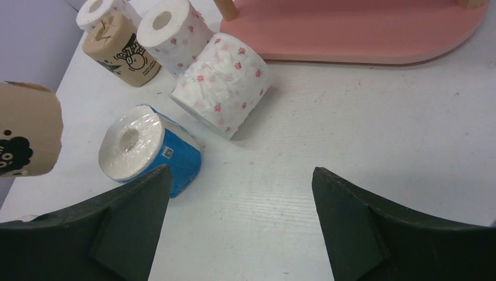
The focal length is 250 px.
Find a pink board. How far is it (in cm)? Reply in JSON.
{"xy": [364, 31], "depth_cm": 35.5}
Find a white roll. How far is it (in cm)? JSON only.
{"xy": [174, 32], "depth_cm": 39.0}
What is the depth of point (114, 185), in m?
0.469
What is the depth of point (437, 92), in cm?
31.1
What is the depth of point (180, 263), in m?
0.356
